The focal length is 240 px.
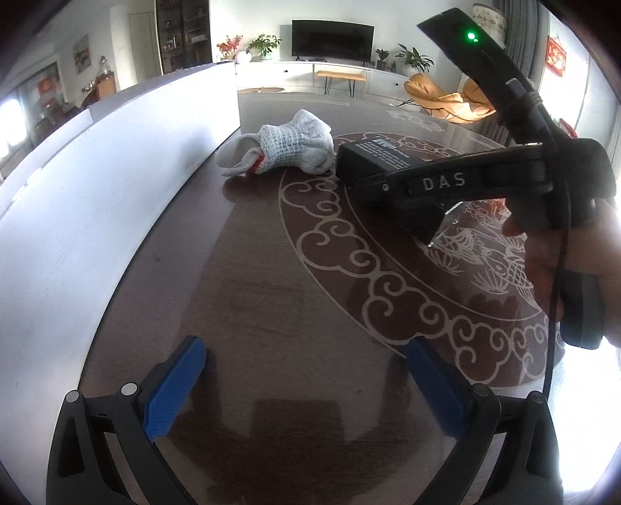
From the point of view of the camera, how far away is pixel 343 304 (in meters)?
0.132

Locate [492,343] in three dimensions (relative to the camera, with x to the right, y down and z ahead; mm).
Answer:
(123, 49, 115)

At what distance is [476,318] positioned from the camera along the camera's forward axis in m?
0.126

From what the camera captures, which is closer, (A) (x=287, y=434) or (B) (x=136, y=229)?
(A) (x=287, y=434)

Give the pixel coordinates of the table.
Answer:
(271, 295)

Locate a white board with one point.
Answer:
(97, 202)

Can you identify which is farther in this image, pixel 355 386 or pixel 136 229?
pixel 136 229

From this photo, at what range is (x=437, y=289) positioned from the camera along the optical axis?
0.457ft

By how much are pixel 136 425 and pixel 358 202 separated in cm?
19.6

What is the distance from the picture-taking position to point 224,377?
10.6 cm

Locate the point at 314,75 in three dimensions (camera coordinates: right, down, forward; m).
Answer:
(0.108, -2.099, 1.960)

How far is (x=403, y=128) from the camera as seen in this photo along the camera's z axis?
31.9cm

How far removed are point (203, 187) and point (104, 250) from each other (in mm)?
110

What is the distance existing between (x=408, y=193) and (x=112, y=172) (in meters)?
0.189

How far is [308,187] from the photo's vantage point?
0.197m

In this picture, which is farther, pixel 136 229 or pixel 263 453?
pixel 136 229

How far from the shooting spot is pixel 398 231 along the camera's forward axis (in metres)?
0.169

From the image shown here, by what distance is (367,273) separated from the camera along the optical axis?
14.5 cm

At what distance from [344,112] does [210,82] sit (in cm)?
24.5
